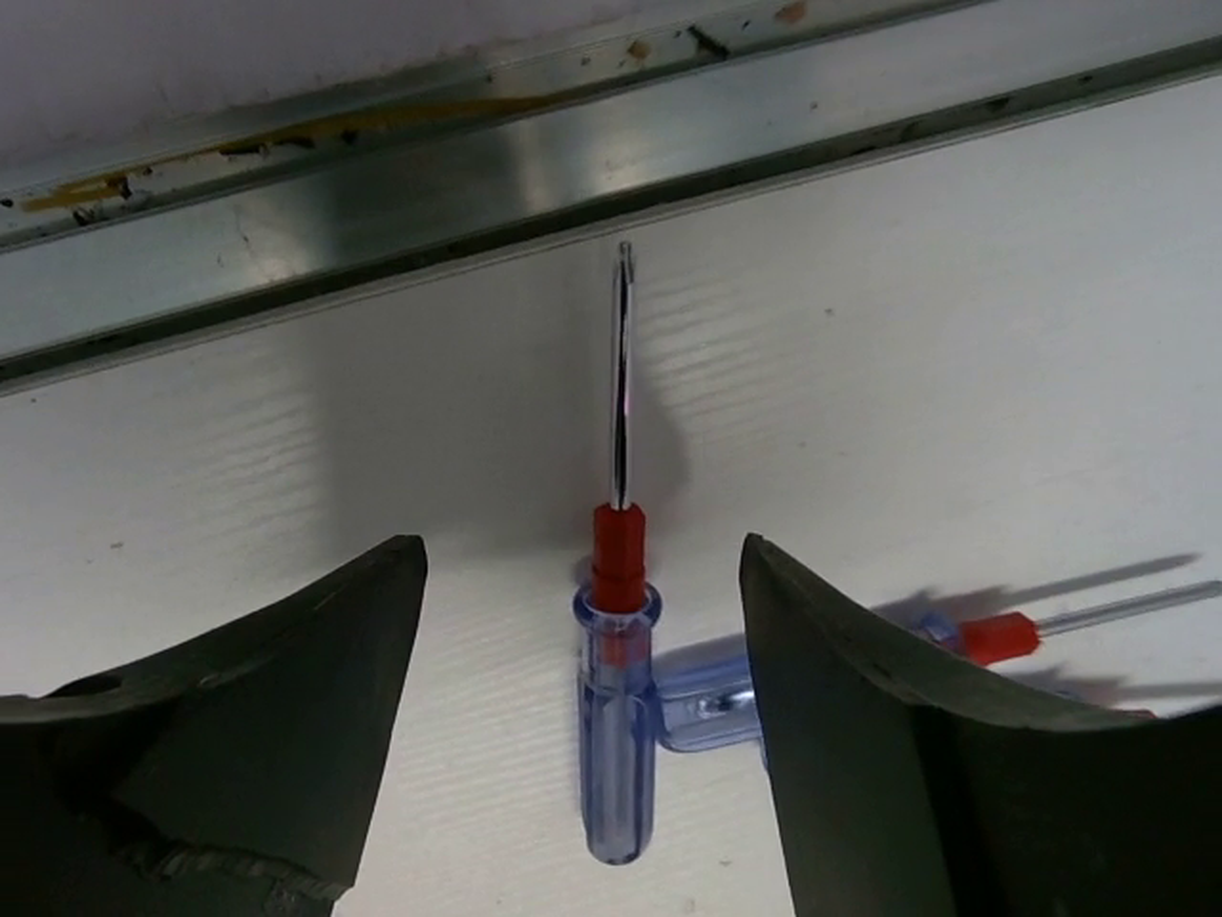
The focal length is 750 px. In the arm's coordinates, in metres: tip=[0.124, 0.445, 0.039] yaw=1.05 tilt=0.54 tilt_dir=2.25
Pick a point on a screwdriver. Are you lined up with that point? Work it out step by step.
Screwdriver: pixel (617, 610)
Spot straight below the gripper: (560, 499)
Offset right in the picture ≈ 0.010 m
Offset up in the picture ≈ -0.021 m
Picture right, in the arm's axes = (cos(yaw), sin(yaw)) = (cos(1.05), sin(1.05)) = (0.498, 0.867)
Picture up, in the arm's axes = (-sin(yaw), cos(yaw)) = (-0.867, 0.498)
Move = offset right × picture right + offset up × picture up = 0.010 × (0.498, 0.867) + (-0.021) × (-0.867, 0.498) = (0.023, -0.002) m
Goal = tip + move = (0.124, 0.445) + (0.023, -0.002) = (0.147, 0.443) m
Length of the move = √(0.023² + (-0.002)²) = 0.023 m
Lined up (within 0.02 m)? 0.023 ≥ 0.02, so no
